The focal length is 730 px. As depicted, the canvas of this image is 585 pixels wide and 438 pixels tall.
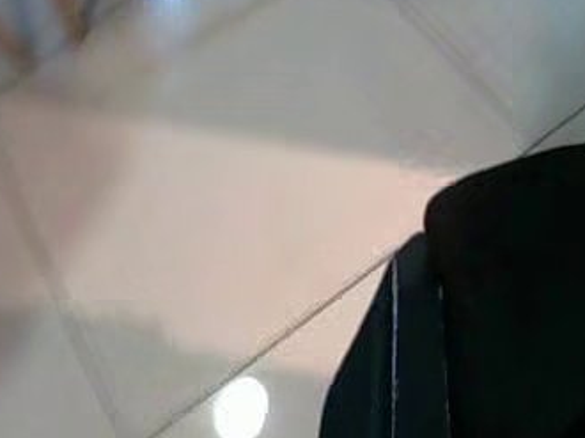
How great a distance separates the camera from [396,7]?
3.406ft

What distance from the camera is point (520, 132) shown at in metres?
0.893

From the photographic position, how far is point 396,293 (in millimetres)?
86

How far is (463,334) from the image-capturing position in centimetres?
7.9

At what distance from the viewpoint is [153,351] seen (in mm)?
1016

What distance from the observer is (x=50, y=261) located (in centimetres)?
110.2

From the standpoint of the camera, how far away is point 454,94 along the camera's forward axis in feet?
3.161

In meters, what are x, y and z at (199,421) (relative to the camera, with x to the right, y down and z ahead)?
(-0.111, 0.248, 0.957)

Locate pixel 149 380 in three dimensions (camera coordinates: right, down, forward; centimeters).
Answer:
(-18.0, 20.7, 100.7)

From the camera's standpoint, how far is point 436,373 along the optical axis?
2.95 inches

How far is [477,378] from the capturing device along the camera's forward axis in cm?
7.4

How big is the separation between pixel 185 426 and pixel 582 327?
0.938 meters

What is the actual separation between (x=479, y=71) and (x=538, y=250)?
906 mm

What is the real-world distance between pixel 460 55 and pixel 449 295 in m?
0.936

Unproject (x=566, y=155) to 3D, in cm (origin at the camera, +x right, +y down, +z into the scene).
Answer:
(3.9, -0.9, 10.1)
